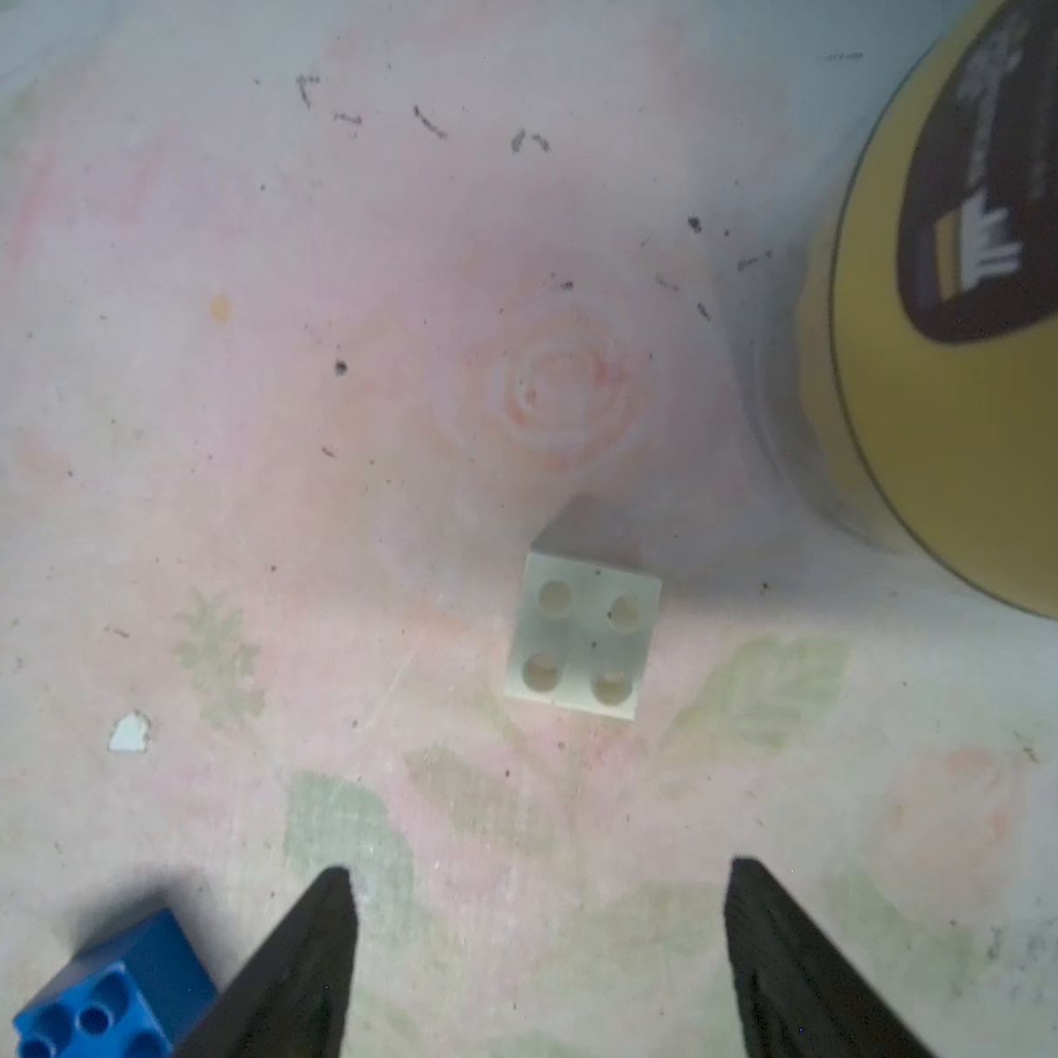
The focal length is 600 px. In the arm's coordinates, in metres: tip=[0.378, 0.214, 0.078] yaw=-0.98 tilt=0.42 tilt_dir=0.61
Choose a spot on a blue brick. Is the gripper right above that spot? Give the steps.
Blue brick: at (127, 997)
Going straight down, the gripper lands at: (528, 731)
Offset right in the image ≈ -0.098 m
Offset up in the image ≈ -0.056 m
Image right, in the arm's axes = (cos(yaw), sin(yaw)) = (cos(-0.98), sin(-0.98)) = (0.557, -0.830)
Image up, in the arm's axes = (-sin(yaw), cos(yaw)) = (0.830, 0.557)
Move = offset right × image right + offset up × image up = -0.098 × (0.557, -0.830) + (-0.056) × (0.830, 0.557) = (-0.101, 0.050) m
Target = tip + move = (0.378, 0.214) + (-0.101, 0.050) = (0.277, 0.264) m
Length of the move = √((-0.101)² + 0.050²) = 0.113 m
Lined up (within 0.02 m)? 0.113 ≥ 0.02, so no
